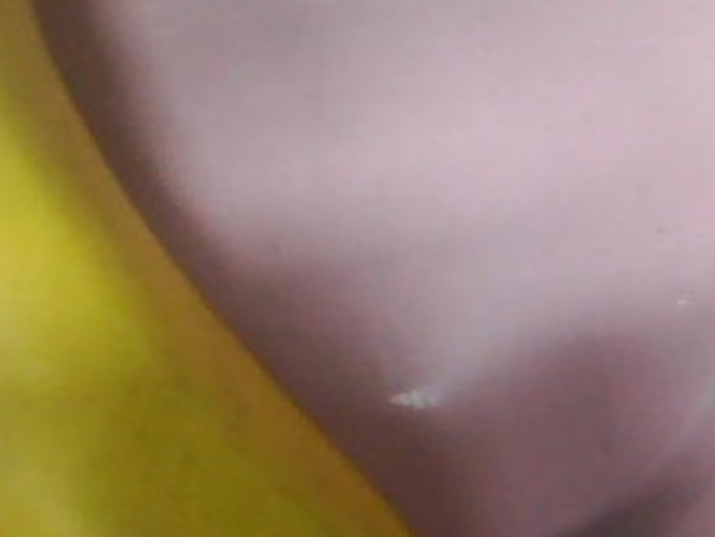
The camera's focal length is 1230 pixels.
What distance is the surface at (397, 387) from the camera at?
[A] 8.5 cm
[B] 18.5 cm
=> [B]
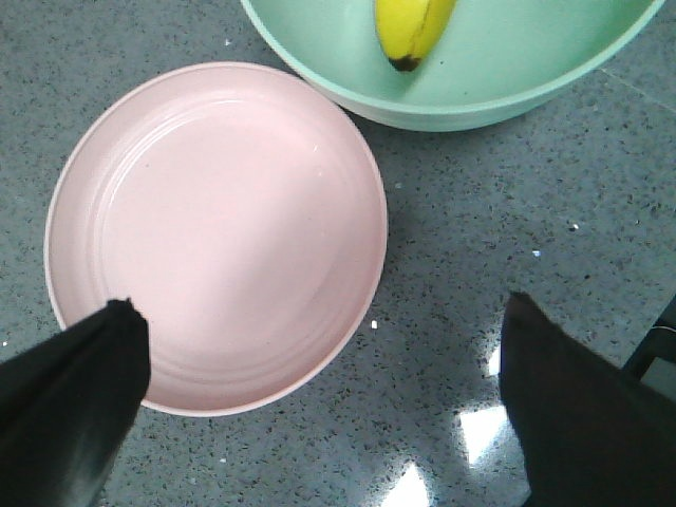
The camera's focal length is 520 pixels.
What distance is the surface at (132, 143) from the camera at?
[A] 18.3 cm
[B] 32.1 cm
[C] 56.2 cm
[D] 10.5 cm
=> [B]
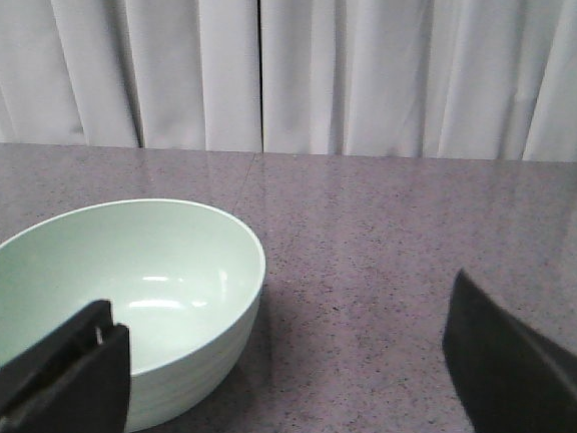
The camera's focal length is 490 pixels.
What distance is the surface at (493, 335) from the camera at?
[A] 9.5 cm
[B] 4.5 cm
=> [A]
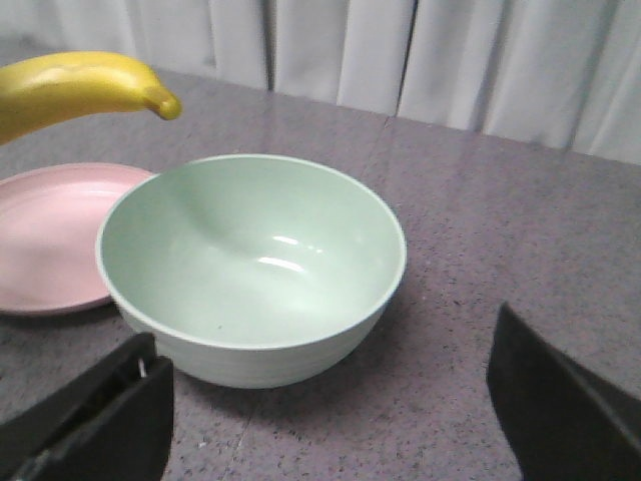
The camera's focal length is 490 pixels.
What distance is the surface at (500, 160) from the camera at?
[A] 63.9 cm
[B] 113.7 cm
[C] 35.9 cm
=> [A]
